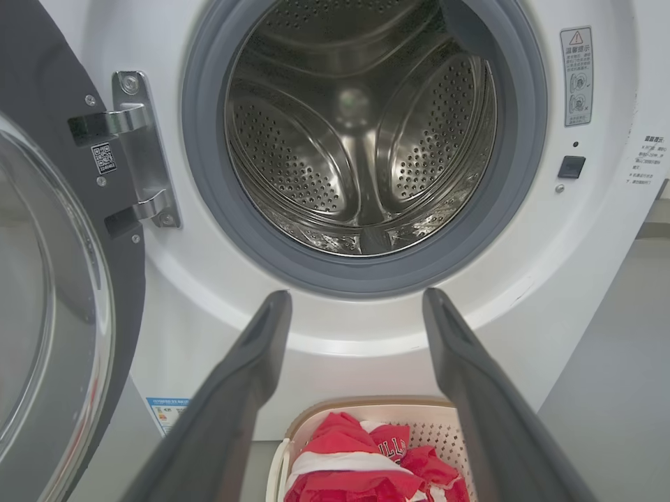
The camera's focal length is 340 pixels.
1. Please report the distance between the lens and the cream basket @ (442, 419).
About 48.3 centimetres.
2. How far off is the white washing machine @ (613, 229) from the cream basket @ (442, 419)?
About 34.3 centimetres, straight-line.
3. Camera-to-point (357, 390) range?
About 47.7 centimetres.
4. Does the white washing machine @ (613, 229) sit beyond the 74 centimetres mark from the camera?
no
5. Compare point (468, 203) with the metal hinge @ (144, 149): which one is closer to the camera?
It looks like the metal hinge @ (144, 149) is nearer.
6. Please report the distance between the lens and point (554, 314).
40.3 centimetres, roughly.
